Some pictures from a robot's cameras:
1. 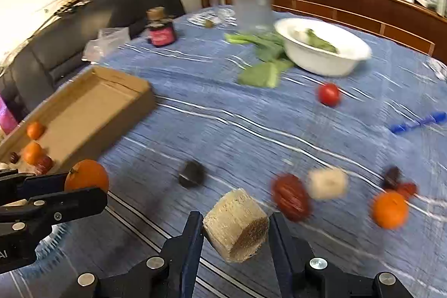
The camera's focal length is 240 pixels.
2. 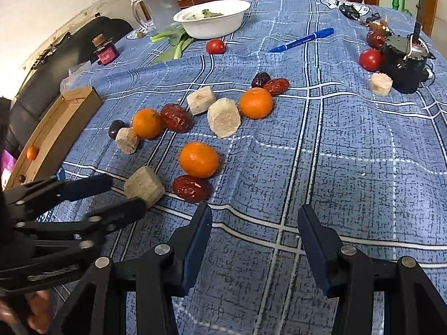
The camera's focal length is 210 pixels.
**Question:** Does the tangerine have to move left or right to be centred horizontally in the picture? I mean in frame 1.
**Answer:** left

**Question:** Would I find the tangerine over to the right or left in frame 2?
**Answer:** left

